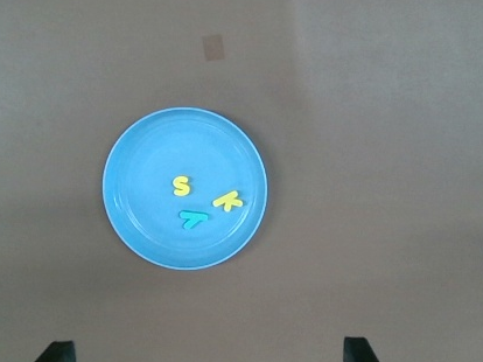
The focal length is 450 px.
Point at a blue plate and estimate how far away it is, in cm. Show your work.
Position in the image: (139, 207)
Edge pixels: (103, 188), (267, 188)
Apparent span = 267 - 103 = 164 px
True span ~ 19.8 cm
Distance from the camera = focal length * true span / apparent span = 450 * 19.8 / 164 = 54.3 cm
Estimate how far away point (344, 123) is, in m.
0.556
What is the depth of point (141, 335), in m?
0.594
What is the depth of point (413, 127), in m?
0.557
